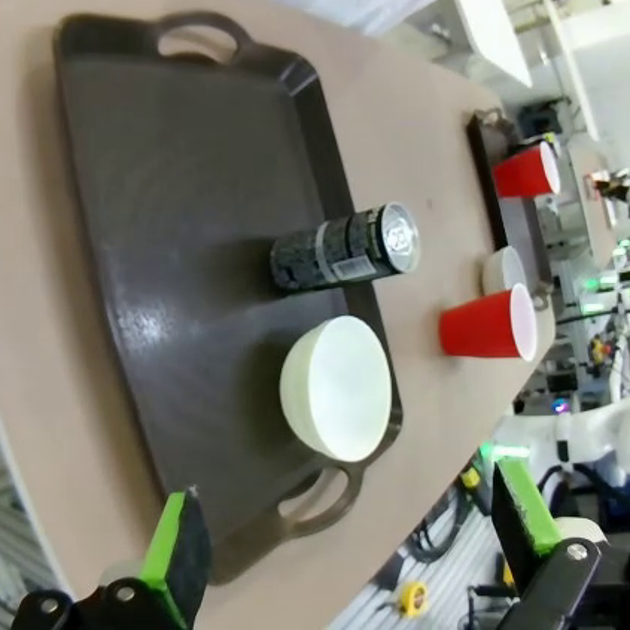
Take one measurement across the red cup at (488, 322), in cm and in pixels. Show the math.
True size ~ 7.6 cm
Endpoints: (486, 356), (490, 295)
Apparent size = sqrt((490 - 486)**2 + (356 - 295)**2) = 61 px
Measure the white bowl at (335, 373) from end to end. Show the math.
True size ~ 10.5 cm
Endpoints: (335, 317), (335, 457)
Apparent size = 457 - 317 = 140 px
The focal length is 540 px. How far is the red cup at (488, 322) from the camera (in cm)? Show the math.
Distance = focal length * true size / apparent size = 540 * 7.6 / 61 = 67.3 cm
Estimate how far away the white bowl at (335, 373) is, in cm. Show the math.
Distance = focal length * true size / apparent size = 540 * 10.5 / 140 = 40.5 cm
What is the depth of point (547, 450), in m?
1.095
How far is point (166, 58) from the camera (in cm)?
37.6
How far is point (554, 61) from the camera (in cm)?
400.3
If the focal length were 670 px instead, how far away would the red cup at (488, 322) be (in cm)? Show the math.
Distance = focal length * true size / apparent size = 670 * 7.6 / 61 = 83.5 cm
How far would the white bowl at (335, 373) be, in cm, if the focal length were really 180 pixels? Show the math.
Distance = focal length * true size / apparent size = 180 * 10.5 / 140 = 13.5 cm
